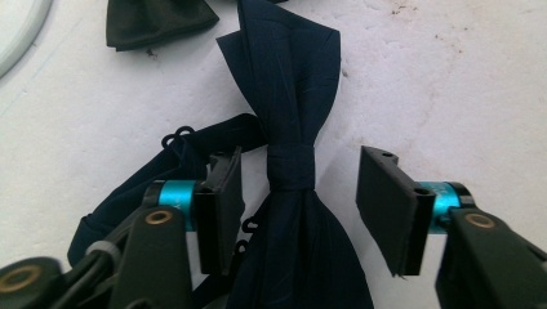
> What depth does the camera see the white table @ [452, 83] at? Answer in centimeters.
12.3
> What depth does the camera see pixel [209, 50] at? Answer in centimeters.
12.8
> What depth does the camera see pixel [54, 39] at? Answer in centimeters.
13.1
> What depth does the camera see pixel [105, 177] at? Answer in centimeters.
11.9
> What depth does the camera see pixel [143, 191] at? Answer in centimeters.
8.7
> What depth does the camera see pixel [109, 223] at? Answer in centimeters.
8.7
